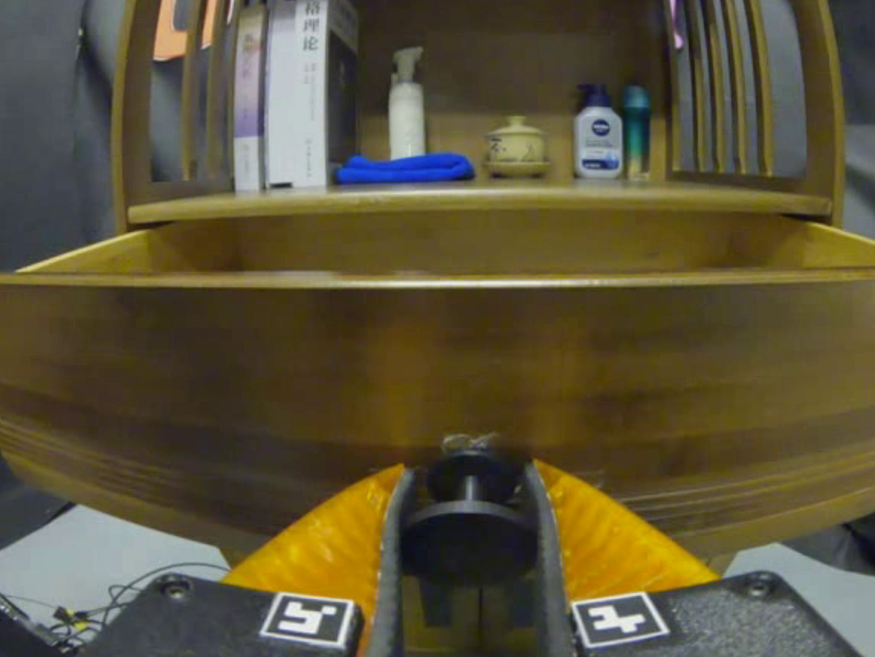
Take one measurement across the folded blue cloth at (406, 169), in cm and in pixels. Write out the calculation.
True span ≈ 14.3 cm
Endpoints: (336, 172), (473, 167)
Span in pixels = √((473 - 336)² + (172 - 167)²) = 137 px
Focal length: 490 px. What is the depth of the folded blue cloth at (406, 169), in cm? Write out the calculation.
Distance from the camera = focal length × true span / span in pixels = 490 × 14.3 / 137 = 51.1 cm
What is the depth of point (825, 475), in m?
0.149
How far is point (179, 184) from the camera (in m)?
0.378
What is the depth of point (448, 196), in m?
0.299
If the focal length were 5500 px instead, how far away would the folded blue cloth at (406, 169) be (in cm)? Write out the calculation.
Distance from the camera = focal length × true span / span in pixels = 5500 × 14.3 / 137 = 574.1 cm
